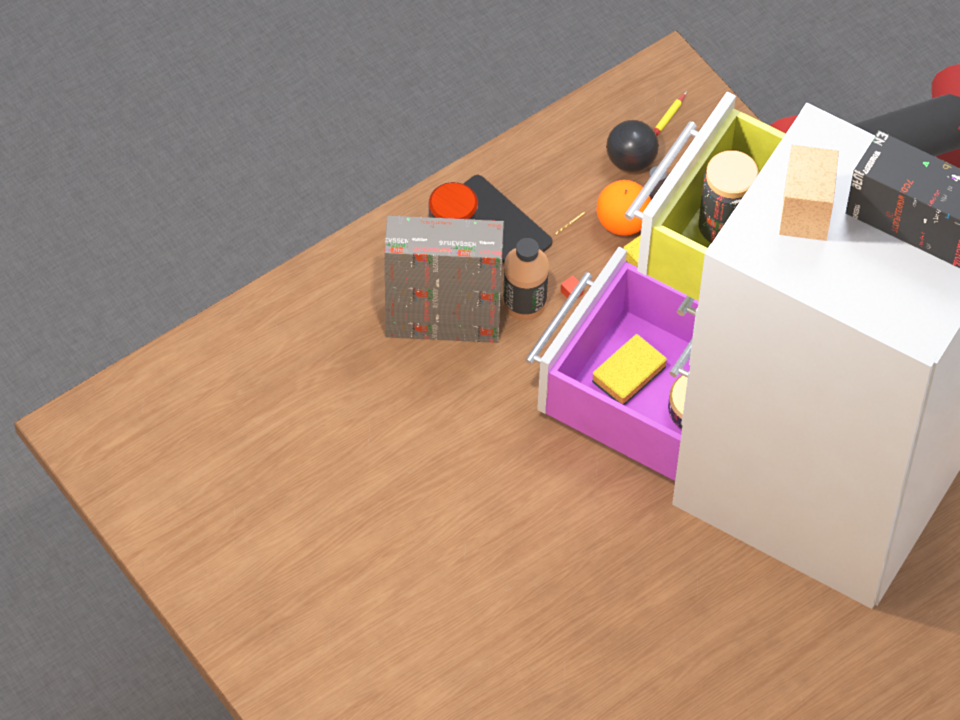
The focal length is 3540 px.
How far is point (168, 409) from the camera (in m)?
4.703
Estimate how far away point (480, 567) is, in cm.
458.8
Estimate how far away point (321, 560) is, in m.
4.589
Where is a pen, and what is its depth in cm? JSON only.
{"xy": [669, 114], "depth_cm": 495.4}
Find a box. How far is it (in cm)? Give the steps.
Pixel: (443, 278)
Edge pixels: (385, 276), (500, 281)
Span in pixels = √((500 - 385)² + (281 - 276)²) = 115 px
True span ≈ 15.1 cm
Distance from the camera = focal length × true span / span in pixels = 3540 × 15.1 / 115 = 464.8 cm
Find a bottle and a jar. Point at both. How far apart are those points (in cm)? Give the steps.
Bottle: at (525, 280), depth ≈ 470.2 cm
Jar: at (724, 190), depth ≈ 419.9 cm
Gap in the image plane ≈ 24.9 cm
Depth gap = 470.2 - 419.9 = 50.3 cm
Total distance = √(gap in the image plane² + depth gap²) = √(24.9² + 50.3²) = 56.1 cm
